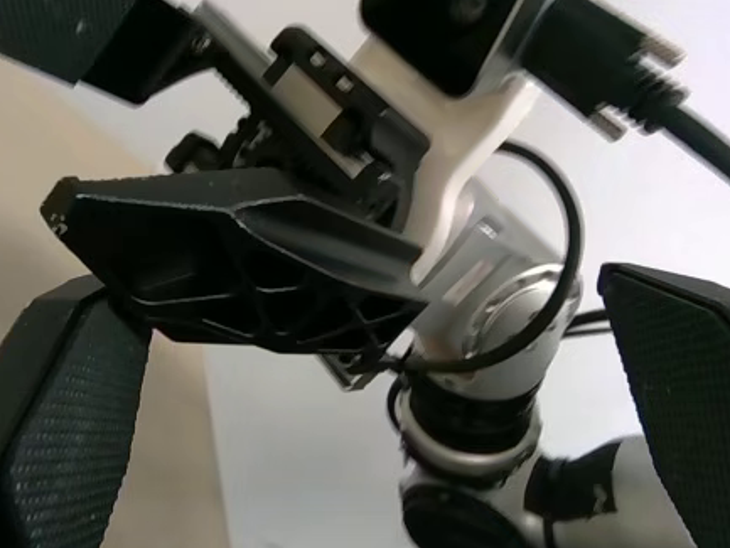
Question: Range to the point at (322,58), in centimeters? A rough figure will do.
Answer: 15 centimeters.

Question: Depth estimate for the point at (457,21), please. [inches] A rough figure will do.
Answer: Close to 6 inches.

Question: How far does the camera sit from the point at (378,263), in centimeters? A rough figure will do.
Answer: It's 11 centimeters away.

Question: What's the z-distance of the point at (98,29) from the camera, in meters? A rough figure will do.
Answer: Somewhere near 0.13 meters.

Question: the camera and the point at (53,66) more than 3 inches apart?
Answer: Yes.

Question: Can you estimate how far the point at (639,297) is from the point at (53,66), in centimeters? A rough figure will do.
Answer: It comes to 11 centimeters.

